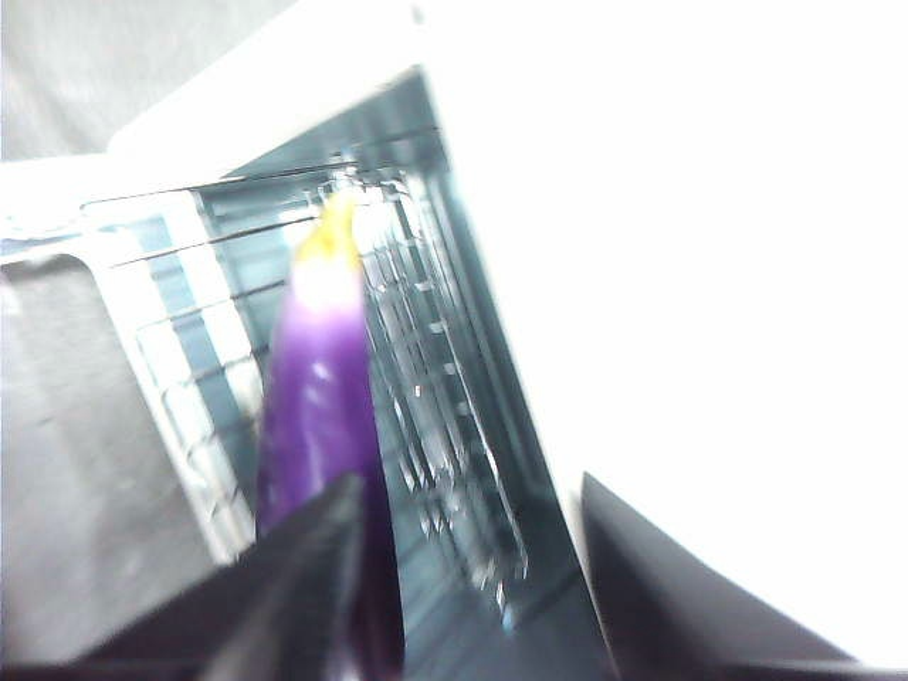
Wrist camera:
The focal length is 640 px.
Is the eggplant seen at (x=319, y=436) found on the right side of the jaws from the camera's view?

no

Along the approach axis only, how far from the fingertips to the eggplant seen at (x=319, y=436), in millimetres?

Close to 5 millimetres.

